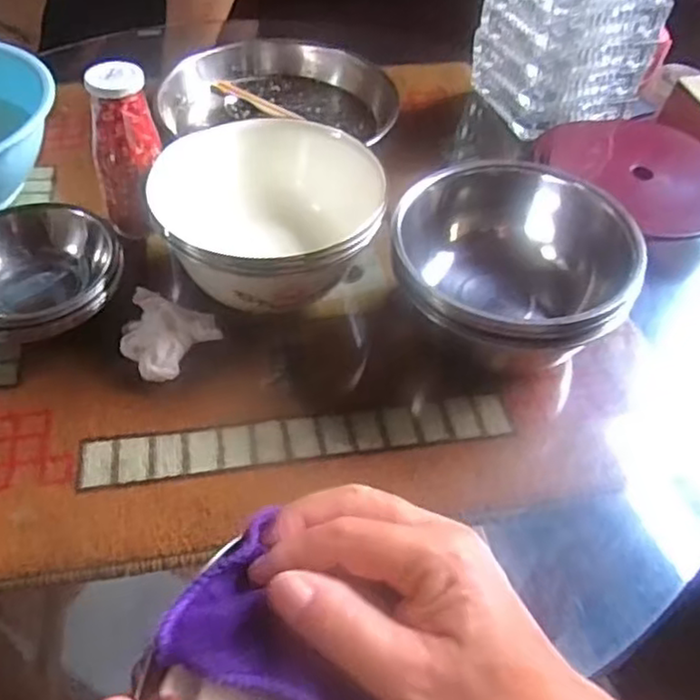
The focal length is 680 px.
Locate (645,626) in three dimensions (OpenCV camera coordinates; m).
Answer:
(0.188, 0.177, 0.462)

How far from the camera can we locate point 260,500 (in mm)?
497

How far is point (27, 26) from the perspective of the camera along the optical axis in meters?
1.133

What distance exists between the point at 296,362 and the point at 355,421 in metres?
0.089

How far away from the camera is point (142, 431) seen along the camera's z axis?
539 millimetres

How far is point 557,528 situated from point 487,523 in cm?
4.9

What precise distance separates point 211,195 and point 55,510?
0.986ft

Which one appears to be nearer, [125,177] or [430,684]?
[430,684]

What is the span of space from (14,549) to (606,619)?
1.315 feet

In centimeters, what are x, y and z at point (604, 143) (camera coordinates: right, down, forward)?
(32.9, -27.0, 91.1)

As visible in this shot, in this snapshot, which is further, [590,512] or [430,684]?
[590,512]

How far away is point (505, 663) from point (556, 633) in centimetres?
22.4

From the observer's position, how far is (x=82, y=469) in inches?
19.87

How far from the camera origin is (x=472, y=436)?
552 millimetres

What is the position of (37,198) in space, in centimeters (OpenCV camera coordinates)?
(-33.7, -16.4, 70.8)

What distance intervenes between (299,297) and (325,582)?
331 mm

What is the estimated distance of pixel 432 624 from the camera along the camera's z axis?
0.272 meters

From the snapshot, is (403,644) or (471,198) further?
(471,198)

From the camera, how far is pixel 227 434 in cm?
54.3

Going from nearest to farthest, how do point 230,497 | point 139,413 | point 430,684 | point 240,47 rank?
point 430,684 < point 230,497 < point 139,413 < point 240,47

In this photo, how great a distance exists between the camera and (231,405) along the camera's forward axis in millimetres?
565

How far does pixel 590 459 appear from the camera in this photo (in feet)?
1.785

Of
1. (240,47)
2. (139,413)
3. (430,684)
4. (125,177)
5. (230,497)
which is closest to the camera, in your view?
(430,684)
